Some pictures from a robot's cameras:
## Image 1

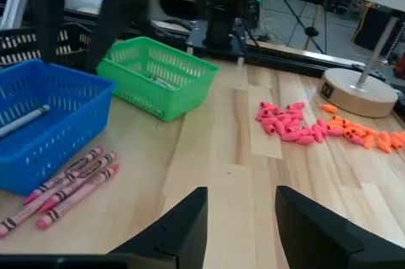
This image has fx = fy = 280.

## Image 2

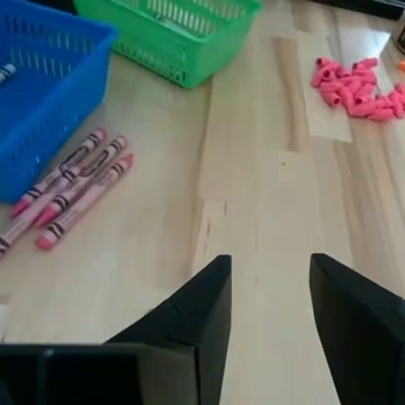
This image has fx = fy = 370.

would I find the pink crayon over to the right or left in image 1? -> Left.
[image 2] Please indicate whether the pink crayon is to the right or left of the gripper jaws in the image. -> Left.
